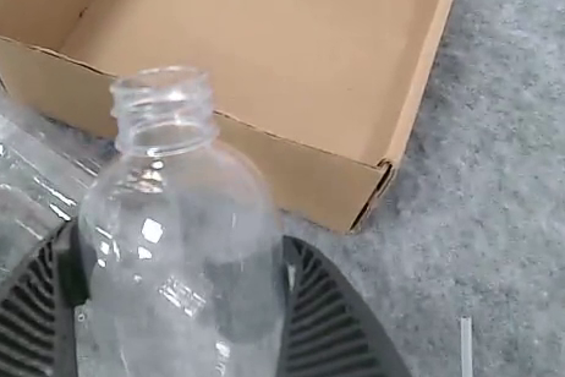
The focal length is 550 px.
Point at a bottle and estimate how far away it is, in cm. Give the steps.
Position in the image: (180, 236)
Endpoints: (91, 272), (280, 248)
Size in pixels = √((280 - 91)² + (272 - 248)²) = 191 px
Actual size ≈ 4.3 cm
Depth = focal length · actual size / size in pixels = 550 · 4.3 / 191 = 12.4 cm
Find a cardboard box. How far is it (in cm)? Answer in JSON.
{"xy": [316, 37], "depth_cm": 26.4}
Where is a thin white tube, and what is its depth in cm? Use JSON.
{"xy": [466, 324], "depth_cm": 19.9}
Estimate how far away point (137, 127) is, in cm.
12.3
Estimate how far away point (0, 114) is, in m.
0.243
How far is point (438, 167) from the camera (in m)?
0.229
